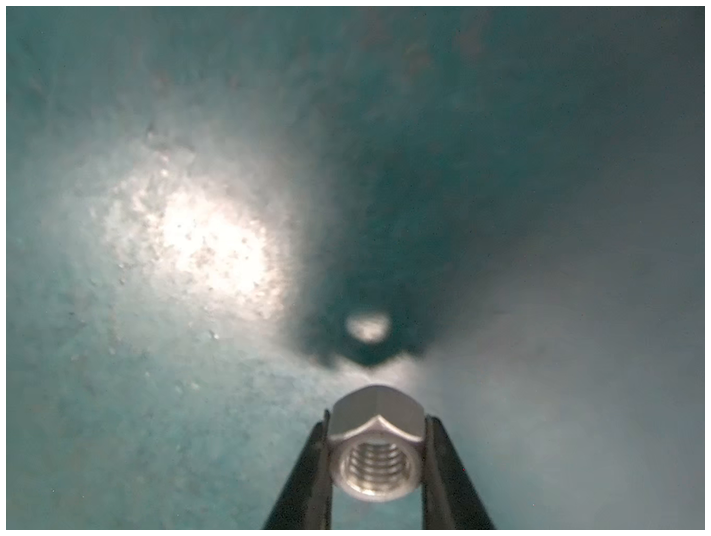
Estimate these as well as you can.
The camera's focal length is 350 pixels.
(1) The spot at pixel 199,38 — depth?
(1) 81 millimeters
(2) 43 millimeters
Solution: (1) 81 millimeters
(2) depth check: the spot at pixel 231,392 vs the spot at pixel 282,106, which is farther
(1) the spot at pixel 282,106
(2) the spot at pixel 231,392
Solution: (2) the spot at pixel 231,392
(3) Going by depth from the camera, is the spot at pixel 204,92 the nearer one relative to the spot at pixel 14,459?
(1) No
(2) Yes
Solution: (2) Yes
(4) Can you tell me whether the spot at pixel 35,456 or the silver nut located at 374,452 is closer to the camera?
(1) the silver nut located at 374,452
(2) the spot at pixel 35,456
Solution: (1) the silver nut located at 374,452
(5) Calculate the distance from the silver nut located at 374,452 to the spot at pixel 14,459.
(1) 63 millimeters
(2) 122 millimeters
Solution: (2) 122 millimeters
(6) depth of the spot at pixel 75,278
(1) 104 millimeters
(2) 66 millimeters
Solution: (1) 104 millimeters
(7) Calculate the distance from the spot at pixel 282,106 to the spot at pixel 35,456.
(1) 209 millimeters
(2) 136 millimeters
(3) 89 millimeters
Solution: (2) 136 millimeters
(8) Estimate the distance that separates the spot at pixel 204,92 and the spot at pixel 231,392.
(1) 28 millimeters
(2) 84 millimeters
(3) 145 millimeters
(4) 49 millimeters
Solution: (2) 84 millimeters
